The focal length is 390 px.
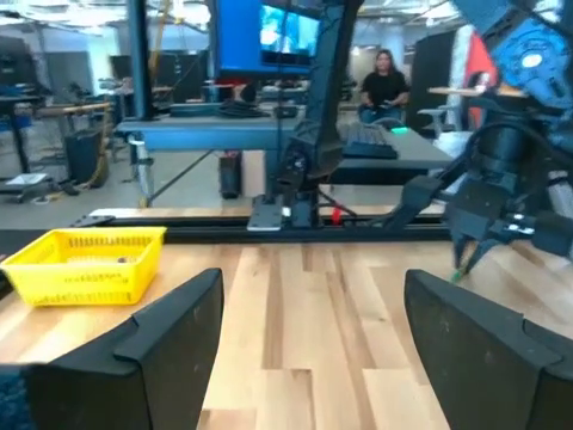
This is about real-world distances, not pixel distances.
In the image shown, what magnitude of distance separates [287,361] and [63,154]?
4.466 m

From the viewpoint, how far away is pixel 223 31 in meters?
0.782

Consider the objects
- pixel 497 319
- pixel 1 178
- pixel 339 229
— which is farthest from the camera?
pixel 1 178

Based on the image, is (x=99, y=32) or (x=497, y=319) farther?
(x=99, y=32)

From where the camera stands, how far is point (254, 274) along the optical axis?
50.0 cm

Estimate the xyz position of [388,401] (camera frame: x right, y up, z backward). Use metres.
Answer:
(0.079, -0.145, -0.298)

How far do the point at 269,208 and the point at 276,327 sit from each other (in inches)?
12.25

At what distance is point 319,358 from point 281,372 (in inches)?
1.47

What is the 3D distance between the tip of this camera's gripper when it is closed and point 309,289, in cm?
35.7

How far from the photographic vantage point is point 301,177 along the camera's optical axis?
566 mm

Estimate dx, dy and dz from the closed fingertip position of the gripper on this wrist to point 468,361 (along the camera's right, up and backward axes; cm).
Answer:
(2.8, -0.9, 3.3)

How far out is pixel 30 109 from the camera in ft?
12.525

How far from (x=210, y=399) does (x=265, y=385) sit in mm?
45

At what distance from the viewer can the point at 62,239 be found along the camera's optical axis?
0.503 meters

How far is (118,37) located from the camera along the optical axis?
4492 mm

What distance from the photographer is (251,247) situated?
1.895ft

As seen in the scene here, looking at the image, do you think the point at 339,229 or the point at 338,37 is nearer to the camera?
the point at 338,37

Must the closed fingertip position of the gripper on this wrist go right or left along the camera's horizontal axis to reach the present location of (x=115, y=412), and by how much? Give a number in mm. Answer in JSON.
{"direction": "left", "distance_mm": 31}

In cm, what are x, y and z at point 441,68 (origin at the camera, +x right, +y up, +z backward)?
(146.2, 138.5, -368.1)

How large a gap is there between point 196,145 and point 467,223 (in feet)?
2.307

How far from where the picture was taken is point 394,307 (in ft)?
1.383

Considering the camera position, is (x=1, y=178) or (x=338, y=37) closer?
(x=338, y=37)

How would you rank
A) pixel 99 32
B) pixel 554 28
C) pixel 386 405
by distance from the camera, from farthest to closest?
pixel 99 32 → pixel 554 28 → pixel 386 405

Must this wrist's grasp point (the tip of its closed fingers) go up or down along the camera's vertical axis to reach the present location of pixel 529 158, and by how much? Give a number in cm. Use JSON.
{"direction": "up", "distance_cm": 8.0}

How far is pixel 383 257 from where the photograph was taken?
0.542 m

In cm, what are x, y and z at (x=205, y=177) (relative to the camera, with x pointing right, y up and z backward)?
(-85.0, 39.4, -406.1)

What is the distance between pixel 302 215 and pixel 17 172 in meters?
4.431
